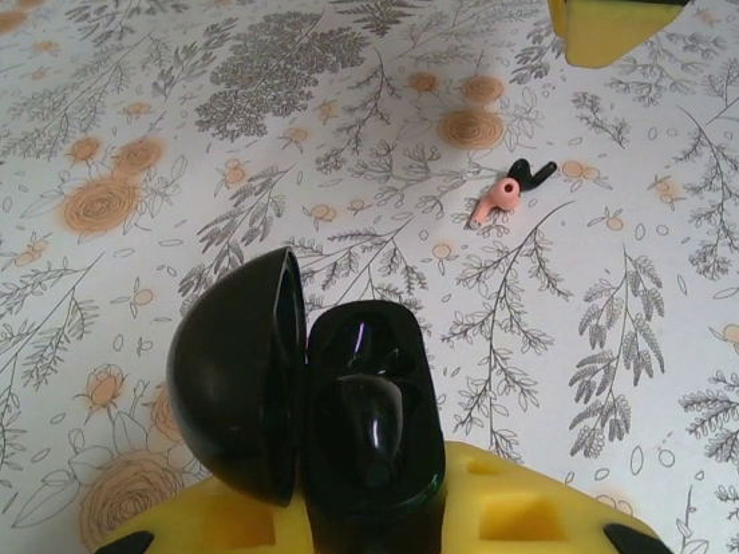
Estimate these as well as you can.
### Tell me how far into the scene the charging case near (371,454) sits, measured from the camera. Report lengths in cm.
around 6cm

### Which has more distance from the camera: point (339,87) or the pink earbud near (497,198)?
point (339,87)

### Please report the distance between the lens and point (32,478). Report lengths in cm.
around 21cm

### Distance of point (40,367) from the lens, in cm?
around 23cm

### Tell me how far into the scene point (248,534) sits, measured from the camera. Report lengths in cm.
around 7cm

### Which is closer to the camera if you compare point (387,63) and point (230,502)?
point (230,502)

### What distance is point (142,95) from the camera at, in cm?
around 36cm

